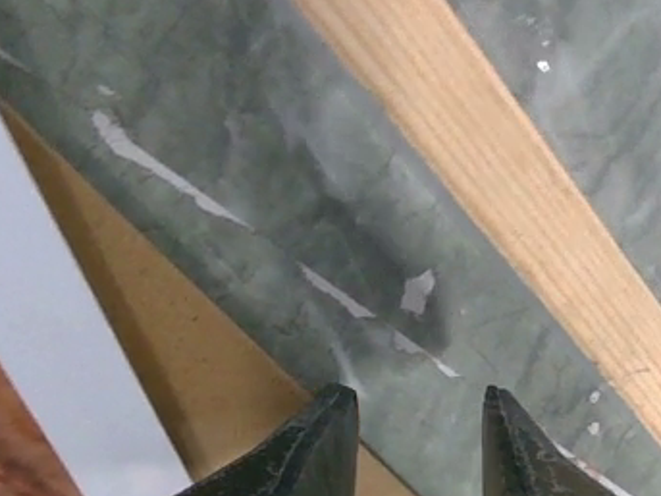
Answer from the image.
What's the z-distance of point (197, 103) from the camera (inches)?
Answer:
5.2
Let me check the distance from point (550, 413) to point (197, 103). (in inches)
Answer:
3.9
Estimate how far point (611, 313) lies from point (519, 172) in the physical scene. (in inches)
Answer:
1.4
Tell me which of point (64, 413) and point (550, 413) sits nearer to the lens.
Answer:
point (64, 413)
